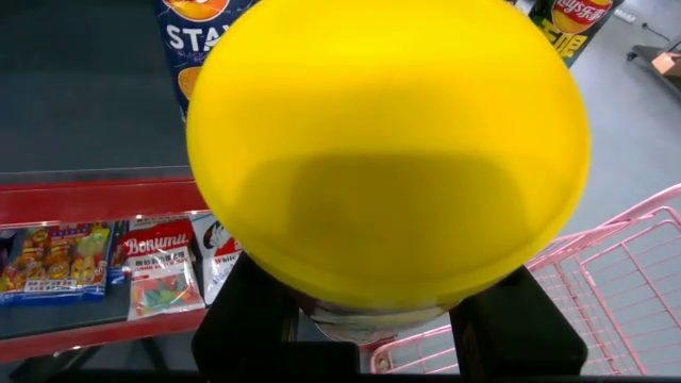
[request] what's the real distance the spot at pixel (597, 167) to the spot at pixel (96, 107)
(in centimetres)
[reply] 226.6 centimetres.
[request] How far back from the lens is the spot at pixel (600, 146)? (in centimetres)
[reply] 201.3 centimetres.
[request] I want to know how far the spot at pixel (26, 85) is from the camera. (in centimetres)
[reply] 35.8 centimetres.
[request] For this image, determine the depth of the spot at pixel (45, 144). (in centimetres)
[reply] 32.0 centimetres.
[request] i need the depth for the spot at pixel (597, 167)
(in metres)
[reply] 1.908 metres.
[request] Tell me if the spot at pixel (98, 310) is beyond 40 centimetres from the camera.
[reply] Yes.
